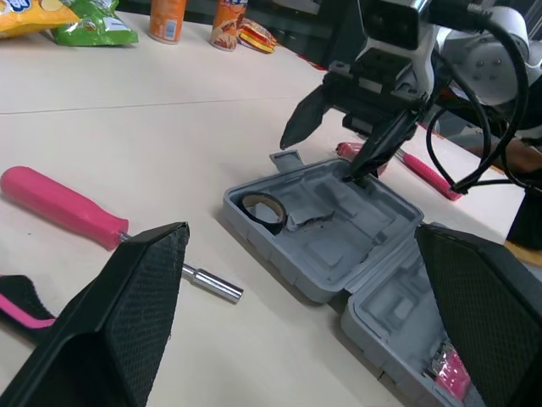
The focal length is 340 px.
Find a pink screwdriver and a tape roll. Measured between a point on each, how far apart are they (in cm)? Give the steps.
Pink screwdriver: pixel (27, 186), depth ≈ 20.8 cm
Tape roll: pixel (249, 199), depth ≈ 27.3 cm
Offset across the image ≈ 13.6 cm
Depth offset = 27.3 − 20.8 = 6.5 cm
Straight-line distance = √(offset across the image² + depth offset²) = √(13.6² + 6.5²) = 15.1 cm
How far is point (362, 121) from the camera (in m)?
0.260
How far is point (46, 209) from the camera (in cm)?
20.8
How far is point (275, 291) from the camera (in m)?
0.228
